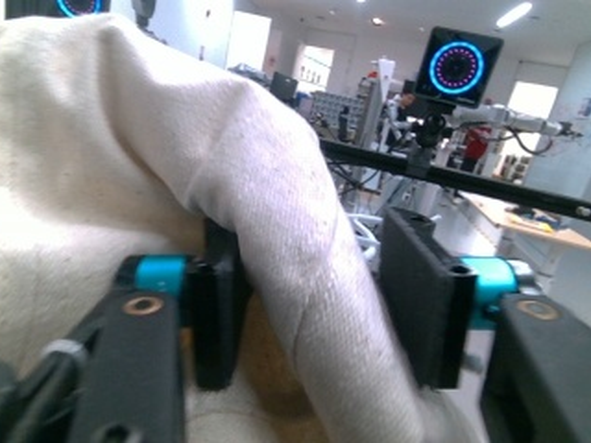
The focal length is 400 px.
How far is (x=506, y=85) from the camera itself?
5891 millimetres

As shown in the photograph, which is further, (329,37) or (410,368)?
(329,37)

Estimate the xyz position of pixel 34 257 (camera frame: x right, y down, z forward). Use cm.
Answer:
(-6.9, 1.0, 10.2)

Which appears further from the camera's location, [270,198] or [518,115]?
[518,115]

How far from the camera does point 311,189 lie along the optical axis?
4.37 inches

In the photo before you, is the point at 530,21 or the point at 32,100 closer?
the point at 32,100

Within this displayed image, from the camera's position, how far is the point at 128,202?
0.123 metres

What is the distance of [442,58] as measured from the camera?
2.479 ft

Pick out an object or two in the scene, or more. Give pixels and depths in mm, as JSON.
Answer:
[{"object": "hat", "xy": [71, 167], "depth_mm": 125}]

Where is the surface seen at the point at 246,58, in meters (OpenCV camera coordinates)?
(-0.716, -2.369, 5.772)

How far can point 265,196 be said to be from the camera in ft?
0.291

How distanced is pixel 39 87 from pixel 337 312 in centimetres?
11.7

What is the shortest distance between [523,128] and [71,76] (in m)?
2.611

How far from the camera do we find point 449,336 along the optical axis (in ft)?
0.262

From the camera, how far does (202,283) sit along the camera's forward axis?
8.1cm

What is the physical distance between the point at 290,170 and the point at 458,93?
2.496 feet

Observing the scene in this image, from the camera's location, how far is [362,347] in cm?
8.1

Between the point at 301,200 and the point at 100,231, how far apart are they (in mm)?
63
